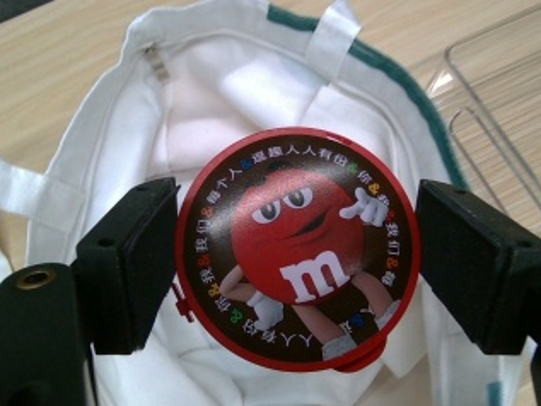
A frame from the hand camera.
Q1. How wide do my fingers need to spread to hold the round red candy tin?
A1. Approximately 60 millimeters

Q2. Could you estimate how far the white cloth bag is from the camera?
A2. Approximately 256 millimeters

